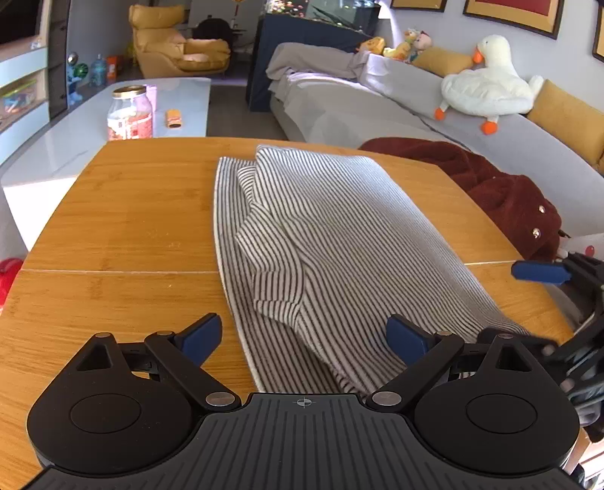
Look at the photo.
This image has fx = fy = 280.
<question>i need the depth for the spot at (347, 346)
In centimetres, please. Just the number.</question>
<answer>15.1</answer>
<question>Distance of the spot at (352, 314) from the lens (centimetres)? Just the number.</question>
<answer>16.6</answer>
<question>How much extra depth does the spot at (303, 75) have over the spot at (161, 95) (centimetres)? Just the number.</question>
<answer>58.5</answer>
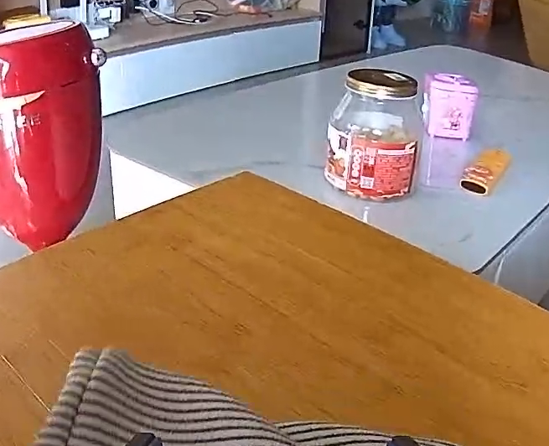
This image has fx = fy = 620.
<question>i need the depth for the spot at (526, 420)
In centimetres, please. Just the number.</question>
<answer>28.6</answer>
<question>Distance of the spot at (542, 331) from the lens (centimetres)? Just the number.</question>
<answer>35.1</answer>
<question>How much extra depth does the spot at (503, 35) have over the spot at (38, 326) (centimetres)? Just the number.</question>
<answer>375.7</answer>
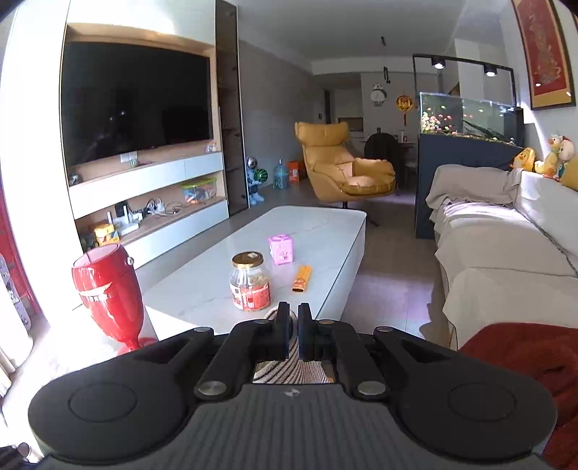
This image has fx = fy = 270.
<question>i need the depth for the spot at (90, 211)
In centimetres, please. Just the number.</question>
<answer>154.4</answer>
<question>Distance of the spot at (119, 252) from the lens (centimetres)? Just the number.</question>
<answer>82.5</answer>
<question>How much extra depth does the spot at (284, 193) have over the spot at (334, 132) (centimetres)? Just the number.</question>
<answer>133.0</answer>
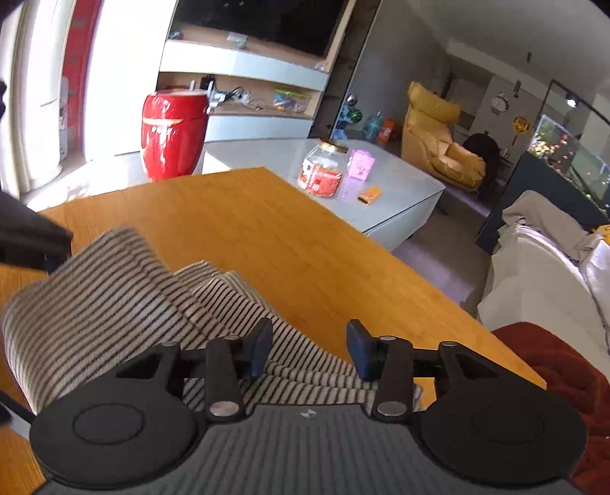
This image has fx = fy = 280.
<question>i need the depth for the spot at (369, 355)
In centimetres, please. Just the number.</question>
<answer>10.0</answer>
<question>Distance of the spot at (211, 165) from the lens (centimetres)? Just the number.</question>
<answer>81.4</answer>
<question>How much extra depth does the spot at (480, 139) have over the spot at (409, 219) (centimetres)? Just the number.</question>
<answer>178.8</answer>
